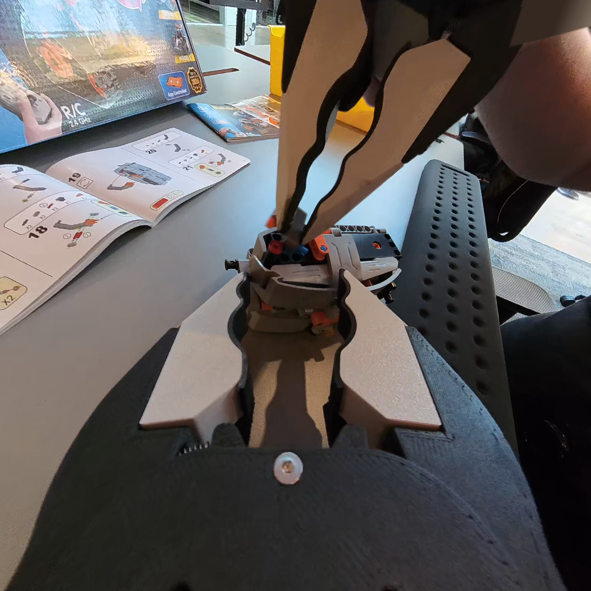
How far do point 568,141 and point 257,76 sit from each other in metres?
0.661

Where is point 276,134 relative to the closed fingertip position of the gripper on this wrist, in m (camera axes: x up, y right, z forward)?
(0.257, -0.031, 0.266)

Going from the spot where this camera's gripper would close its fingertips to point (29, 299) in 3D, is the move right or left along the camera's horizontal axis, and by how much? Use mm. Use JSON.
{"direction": "left", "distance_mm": 173}

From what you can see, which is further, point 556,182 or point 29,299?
point 556,182

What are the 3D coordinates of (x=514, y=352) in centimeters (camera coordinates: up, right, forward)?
(-6.4, 24.4, 27.6)

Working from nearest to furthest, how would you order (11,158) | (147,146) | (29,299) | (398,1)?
(398,1) < (29,299) < (11,158) < (147,146)

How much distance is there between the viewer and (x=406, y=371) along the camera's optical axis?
2.95 inches

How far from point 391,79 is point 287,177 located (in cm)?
5.9

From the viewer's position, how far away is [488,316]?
225mm

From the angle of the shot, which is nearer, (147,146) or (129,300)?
(129,300)

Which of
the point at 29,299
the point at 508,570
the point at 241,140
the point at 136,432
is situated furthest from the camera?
the point at 241,140

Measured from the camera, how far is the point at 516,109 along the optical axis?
21.1 centimetres

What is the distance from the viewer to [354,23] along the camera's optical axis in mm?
100

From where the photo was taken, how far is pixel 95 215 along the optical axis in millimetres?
199

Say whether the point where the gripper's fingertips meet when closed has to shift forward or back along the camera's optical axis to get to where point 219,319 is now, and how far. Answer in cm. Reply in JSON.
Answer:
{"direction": "back", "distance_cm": 5.6}

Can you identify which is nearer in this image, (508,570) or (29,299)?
(508,570)

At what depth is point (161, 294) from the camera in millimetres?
191

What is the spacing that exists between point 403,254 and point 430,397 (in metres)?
0.234

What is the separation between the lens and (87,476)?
53 millimetres

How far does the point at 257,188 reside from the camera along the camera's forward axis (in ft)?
1.015

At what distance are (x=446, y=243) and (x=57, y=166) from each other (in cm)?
41.6

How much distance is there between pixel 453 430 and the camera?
60mm

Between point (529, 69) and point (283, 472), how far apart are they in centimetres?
30.8

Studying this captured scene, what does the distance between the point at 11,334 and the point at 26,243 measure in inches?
2.72

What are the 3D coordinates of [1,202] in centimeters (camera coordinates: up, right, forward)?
(7.1, -22.4, 18.9)

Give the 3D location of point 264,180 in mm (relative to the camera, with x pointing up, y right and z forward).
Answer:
(150, -40, 324)

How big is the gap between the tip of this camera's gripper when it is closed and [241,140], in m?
0.330
